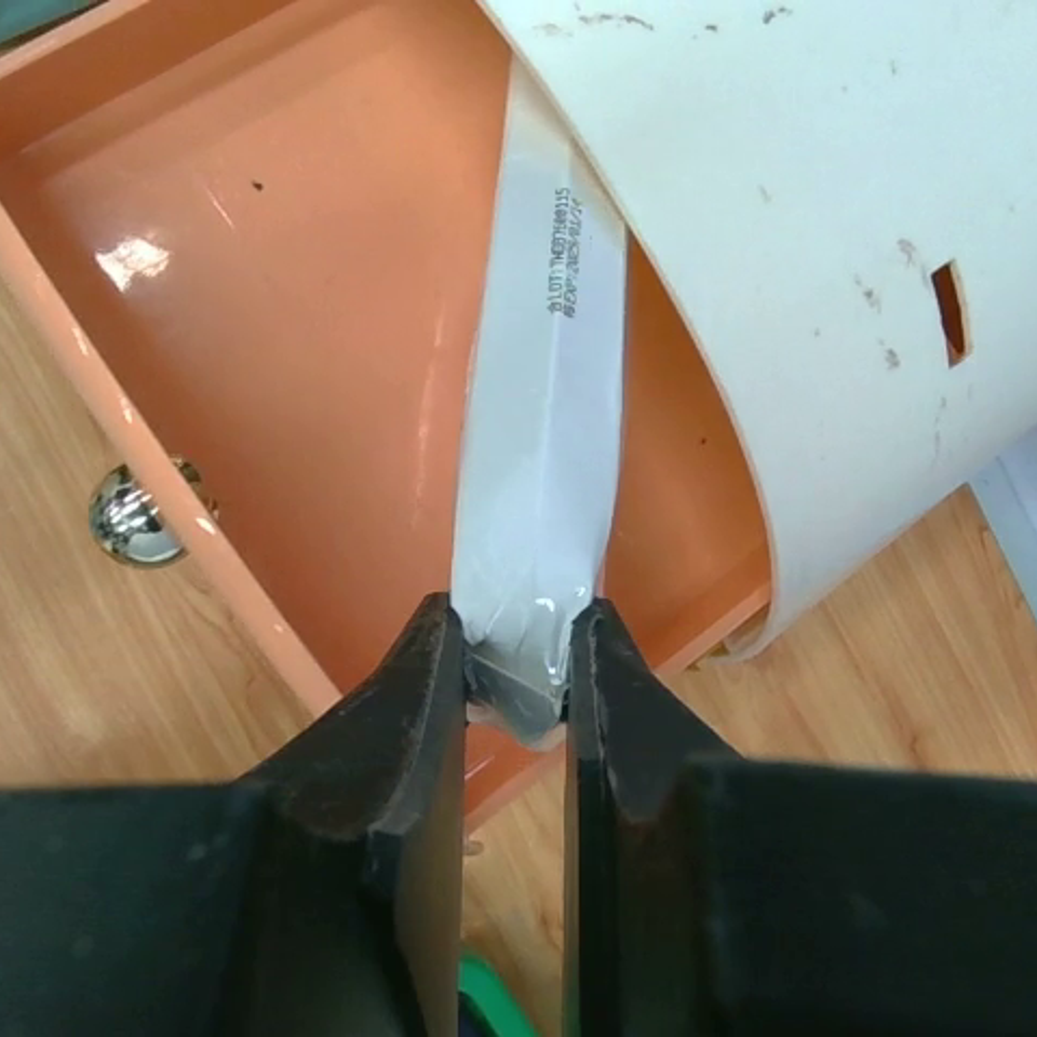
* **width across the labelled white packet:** 1.0 inches
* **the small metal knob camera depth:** 7.2 inches
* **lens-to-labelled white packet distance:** 5.6 inches
